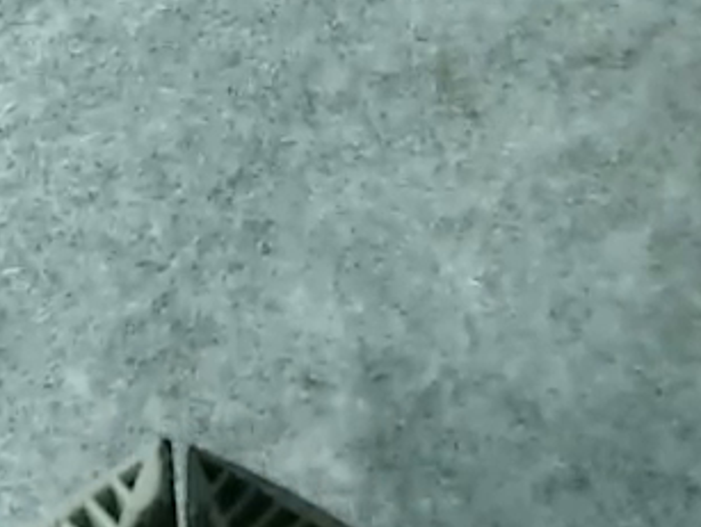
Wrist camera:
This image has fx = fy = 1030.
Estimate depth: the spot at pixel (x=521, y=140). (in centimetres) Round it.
18

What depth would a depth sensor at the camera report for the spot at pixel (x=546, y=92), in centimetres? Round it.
18

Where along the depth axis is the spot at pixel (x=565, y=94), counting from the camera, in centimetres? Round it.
18

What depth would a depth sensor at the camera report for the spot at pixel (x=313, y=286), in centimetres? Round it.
17

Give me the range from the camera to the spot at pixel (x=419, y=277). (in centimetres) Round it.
17

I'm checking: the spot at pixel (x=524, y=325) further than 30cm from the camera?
No.

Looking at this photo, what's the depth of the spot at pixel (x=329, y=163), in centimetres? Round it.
18

